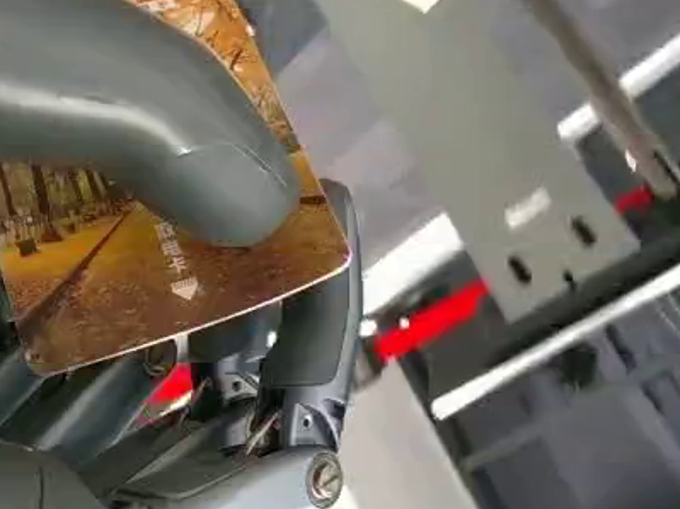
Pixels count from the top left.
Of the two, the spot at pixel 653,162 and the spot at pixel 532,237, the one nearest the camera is the spot at pixel 532,237.
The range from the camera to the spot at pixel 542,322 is 1054 millimetres.
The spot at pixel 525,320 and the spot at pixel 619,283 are 132 millimetres apart.
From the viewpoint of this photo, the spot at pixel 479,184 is 1149 millimetres away.
